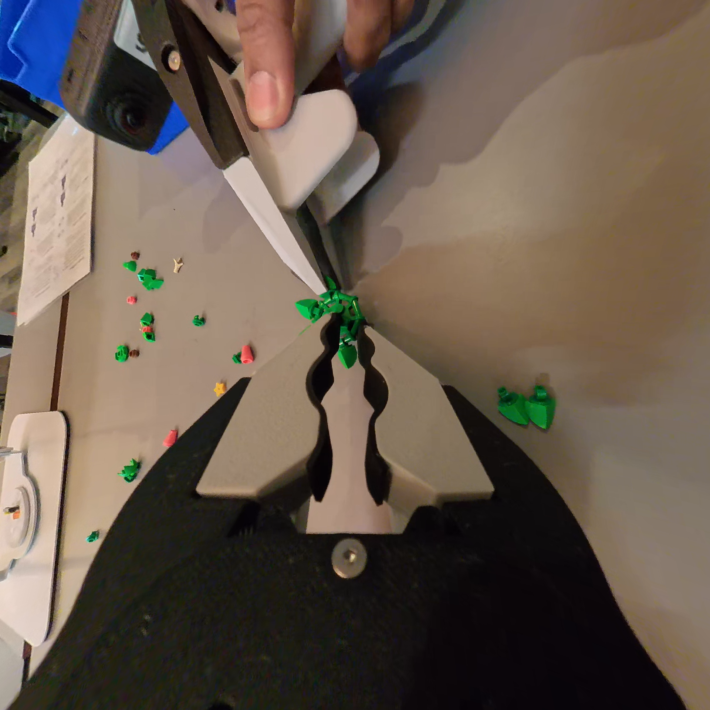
In the actual world, the spot at pixel (703,284) is how far from the spot at pixel (404,470), in centimeters? -> Roughly 12.6 centimeters.
Pick the nearer of the spot at pixel (540,259) and the spot at pixel (472,410). -> The closer one is the spot at pixel (472,410).
Which is the more faraway one, the spot at pixel (263,332) or the spot at pixel (114,220)? -> The spot at pixel (114,220) is further away.
How far is the spot at pixel (114,220) away from the spot at pixel (540,259), in centimeters? -> Roughly 40.5 centimeters.
Depth of the spot at pixel (404,470) from the viewer, in centimeters? -> Depth: 6.8 centimeters.
Which has more distance from the camera: the spot at pixel (360,51) or the spot at pixel (703,284)? -> It would be the spot at pixel (360,51).
